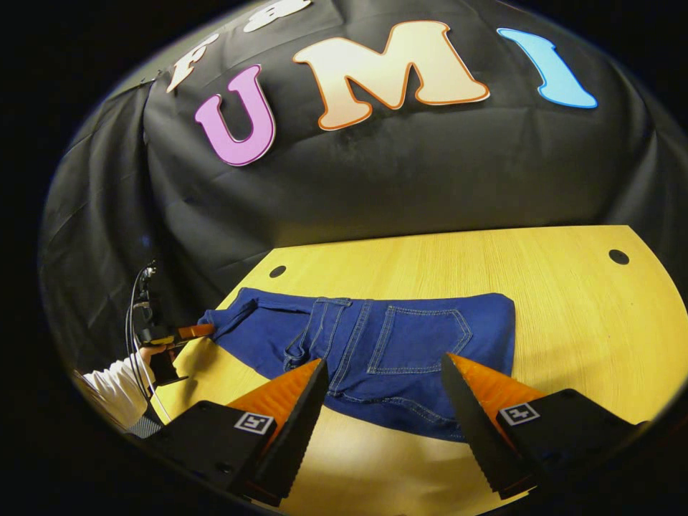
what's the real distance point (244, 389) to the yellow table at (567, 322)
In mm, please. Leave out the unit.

543

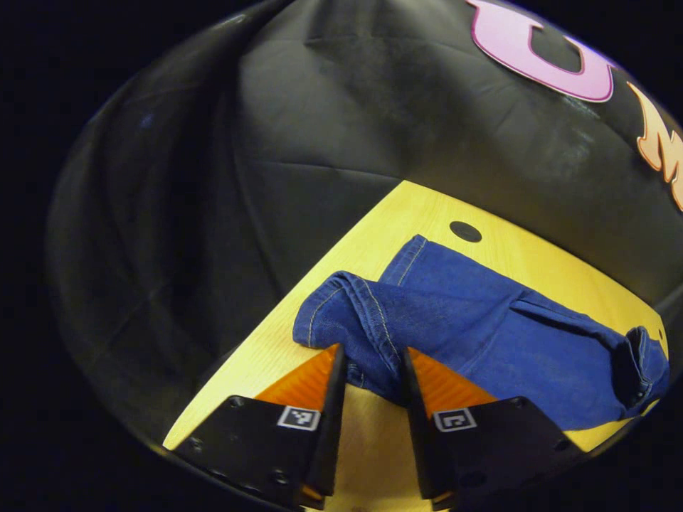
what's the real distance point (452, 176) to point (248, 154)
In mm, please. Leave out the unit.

514

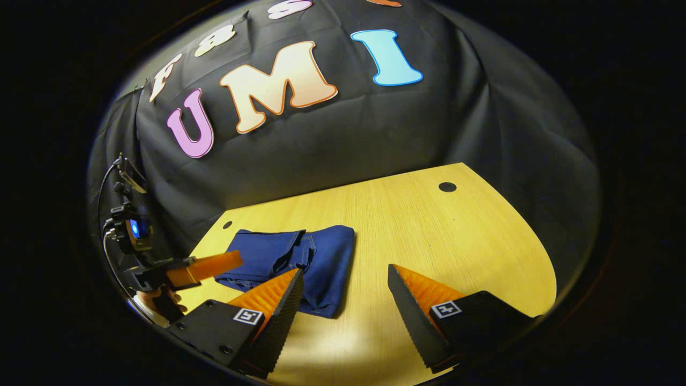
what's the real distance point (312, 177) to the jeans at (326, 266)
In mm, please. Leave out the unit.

414

